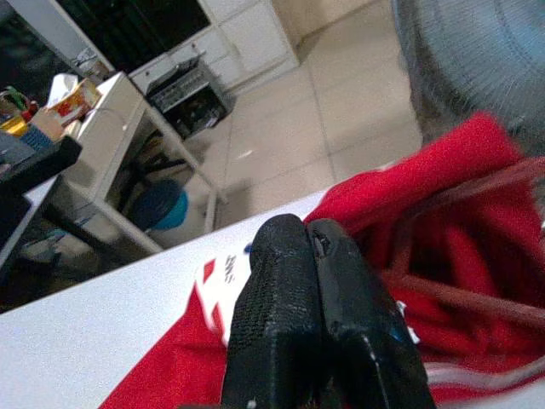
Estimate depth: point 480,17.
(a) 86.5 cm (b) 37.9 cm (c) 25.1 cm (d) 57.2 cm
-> b
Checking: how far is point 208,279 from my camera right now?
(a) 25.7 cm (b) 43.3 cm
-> a
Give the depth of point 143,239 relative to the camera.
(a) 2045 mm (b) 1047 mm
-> b
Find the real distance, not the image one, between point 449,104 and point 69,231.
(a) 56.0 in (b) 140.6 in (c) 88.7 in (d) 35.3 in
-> d
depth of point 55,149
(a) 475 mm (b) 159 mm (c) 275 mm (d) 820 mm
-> d
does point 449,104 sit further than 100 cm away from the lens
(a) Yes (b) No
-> b
